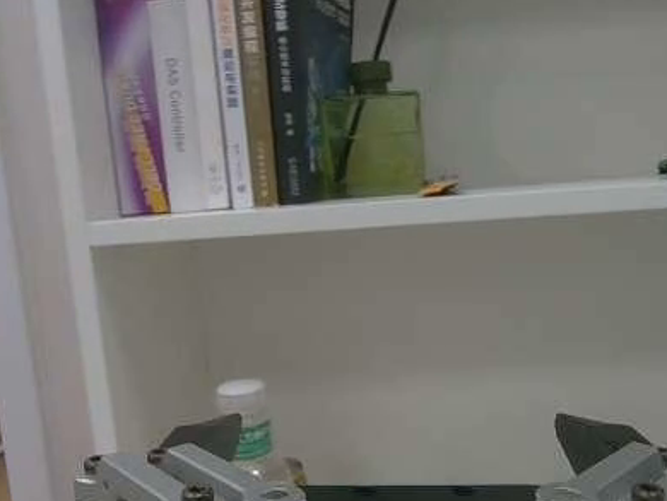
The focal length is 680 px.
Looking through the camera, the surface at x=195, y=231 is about 50 cm away.
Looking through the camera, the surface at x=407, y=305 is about 73 cm away.
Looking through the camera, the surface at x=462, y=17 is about 69 cm away.
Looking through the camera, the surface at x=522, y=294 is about 72 cm away.
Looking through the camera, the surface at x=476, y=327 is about 73 cm away.
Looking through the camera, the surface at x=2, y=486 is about 264 cm away.
